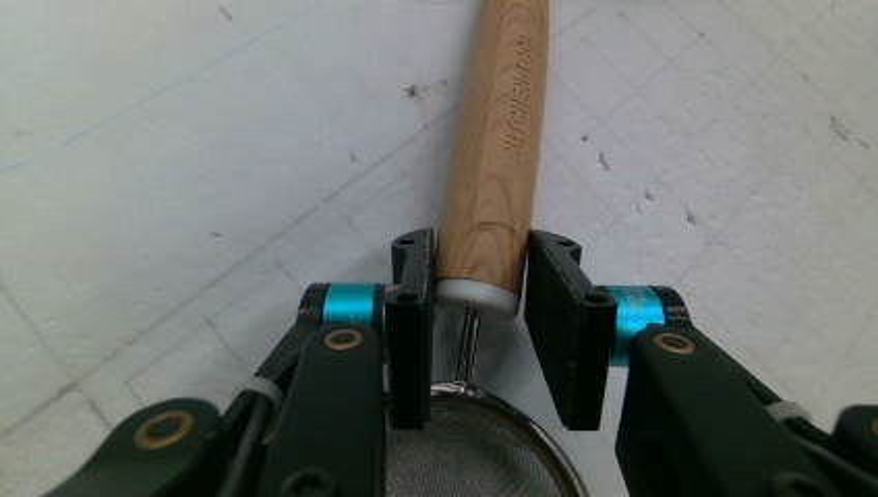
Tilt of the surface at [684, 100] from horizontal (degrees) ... 0
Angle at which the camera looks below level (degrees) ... 70
